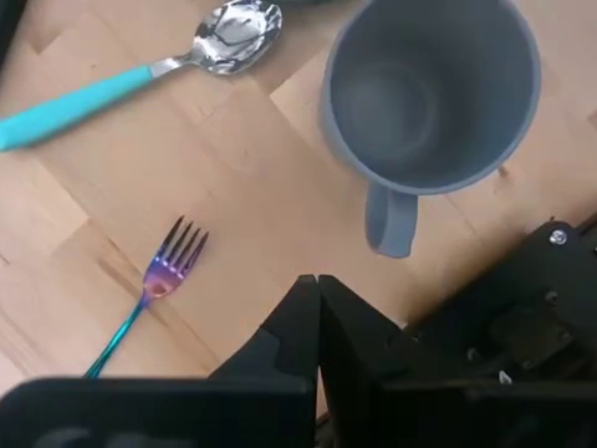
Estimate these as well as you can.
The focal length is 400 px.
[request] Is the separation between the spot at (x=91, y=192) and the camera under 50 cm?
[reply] Yes
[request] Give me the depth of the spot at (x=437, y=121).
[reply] Approx. 23.6 cm
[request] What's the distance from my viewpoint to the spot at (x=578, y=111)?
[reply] Approx. 23.5 cm
